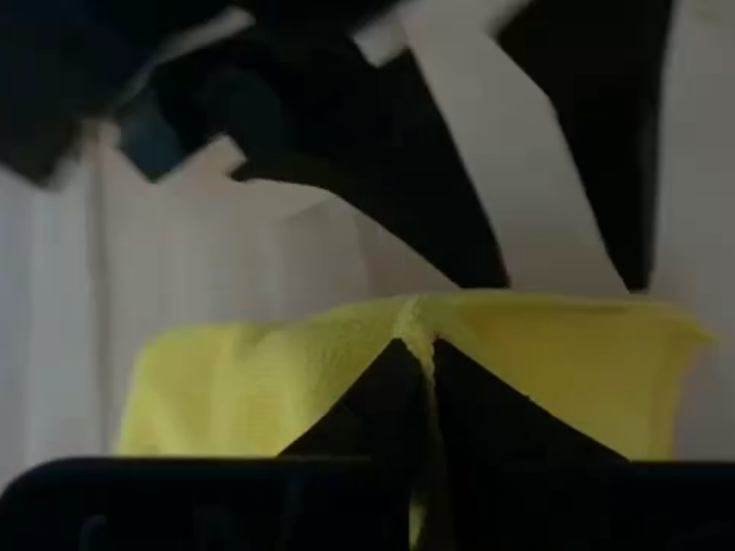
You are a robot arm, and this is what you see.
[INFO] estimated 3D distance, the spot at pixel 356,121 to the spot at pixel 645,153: 6.6 cm.
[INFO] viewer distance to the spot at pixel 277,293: 20.3 cm.
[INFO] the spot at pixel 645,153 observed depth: 9.0 cm.
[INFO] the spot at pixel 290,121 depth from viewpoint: 11.5 cm.
